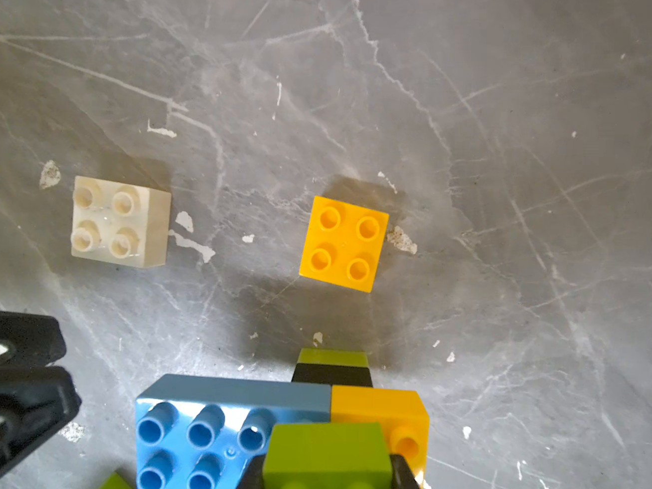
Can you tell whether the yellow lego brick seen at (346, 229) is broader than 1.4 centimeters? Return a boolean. true
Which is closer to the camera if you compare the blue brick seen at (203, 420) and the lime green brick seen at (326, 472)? lime green brick
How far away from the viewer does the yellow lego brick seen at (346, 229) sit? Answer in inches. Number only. 5.5
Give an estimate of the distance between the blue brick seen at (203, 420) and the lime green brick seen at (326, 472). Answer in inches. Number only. 1.9
